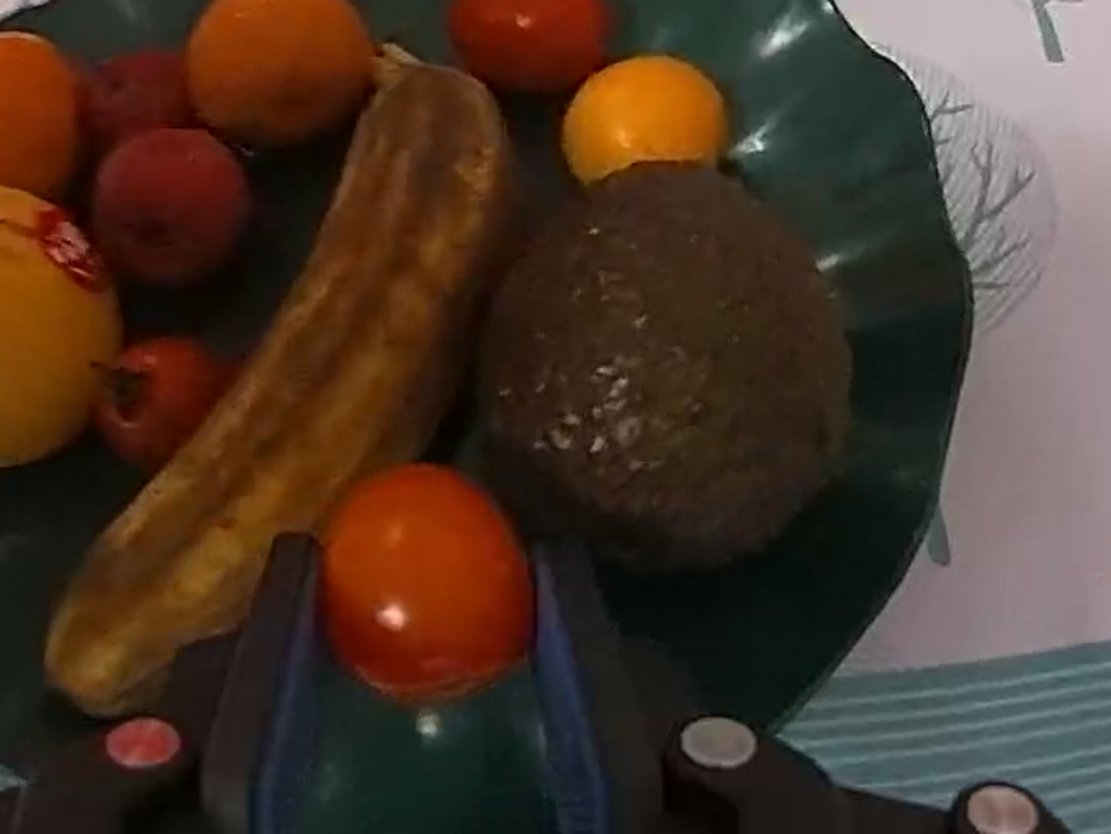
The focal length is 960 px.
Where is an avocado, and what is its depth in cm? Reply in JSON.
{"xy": [659, 390], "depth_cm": 13.1}
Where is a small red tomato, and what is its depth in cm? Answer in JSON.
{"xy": [529, 22], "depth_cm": 19.9}
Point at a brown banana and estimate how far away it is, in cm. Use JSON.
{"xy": [346, 390], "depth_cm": 15.2}
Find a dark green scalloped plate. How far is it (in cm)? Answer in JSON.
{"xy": [417, 798], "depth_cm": 14.0}
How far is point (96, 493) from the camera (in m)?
0.182
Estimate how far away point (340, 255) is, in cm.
16.5
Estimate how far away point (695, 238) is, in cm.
13.9
